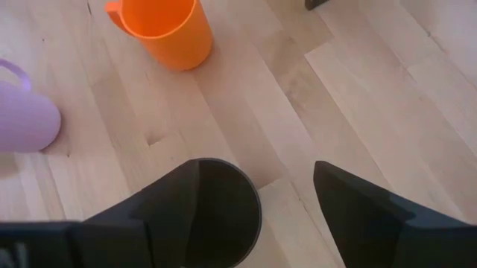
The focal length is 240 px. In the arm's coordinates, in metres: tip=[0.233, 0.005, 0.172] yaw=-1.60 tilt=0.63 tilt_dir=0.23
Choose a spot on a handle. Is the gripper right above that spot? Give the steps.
Handle: pixel (24, 80)
Spot straight below the gripper: (276, 186)
Offset right in the picture ~ -0.333 m
Offset up in the picture ~ 0.140 m
Picture right, in the arm's axes = (cos(yaw), sin(yaw)) = (cos(-1.60), sin(-1.60)) = (-0.029, -1.000)
Picture up, in the arm's axes = (-sin(yaw), cos(yaw)) = (1.000, -0.029)
Move = offset right * picture right + offset up * picture up = -0.333 * (-0.029, -1.000) + 0.140 * (1.000, -0.029) = (0.150, 0.329) m
Target = tip + move = (0.233, 0.005) + (0.150, 0.329) = (0.383, 0.334) m
Length of the move = sqrt(0.150**2 + 0.329**2) = 0.362 m
Lined up (within 0.02 m)? 0.362 >= 0.02, so no
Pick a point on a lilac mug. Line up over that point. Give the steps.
Lilac mug: pixel (30, 118)
Spot straight below the gripper: (276, 186)
Offset right in the picture ~ -0.288 m
Offset up in the picture ~ 0.079 m
Picture right, in the arm's axes = (cos(yaw), sin(yaw)) = (cos(-1.60), sin(-1.60)) = (-0.029, -1.000)
Picture up, in the arm's axes = (-sin(yaw), cos(yaw)) = (1.000, -0.029)
Move = offset right * picture right + offset up * picture up = -0.288 * (-0.029, -1.000) + 0.079 * (1.000, -0.029) = (0.087, 0.286) m
Target = tip + move = (0.233, 0.005) + (0.087, 0.286) = (0.320, 0.291) m
Length of the move = sqrt(0.087**2 + 0.286**2) = 0.299 m
Lined up to begin with (within 0.02 m)? 0.299 >= 0.02, so no
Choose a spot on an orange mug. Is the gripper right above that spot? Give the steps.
Orange mug: pixel (166, 22)
Spot straight below the gripper: (276, 186)
Offset right in the picture ~ -0.131 m
Offset up in the picture ~ 0.205 m
Picture right, in the arm's axes = (cos(yaw), sin(yaw)) = (cos(-1.60), sin(-1.60)) = (-0.029, -1.000)
Picture up, in the arm's axes = (-sin(yaw), cos(yaw)) = (1.000, -0.029)
Move = offset right * picture right + offset up * picture up = -0.131 * (-0.029, -1.000) + 0.205 * (1.000, -0.029) = (0.209, 0.125) m
Target = tip + move = (0.233, 0.005) + (0.209, 0.125) = (0.442, 0.130) m
Length of the move = sqrt(0.209**2 + 0.125**2) = 0.244 m
Lined up (within 0.02 m)? 0.244 >= 0.02, so no
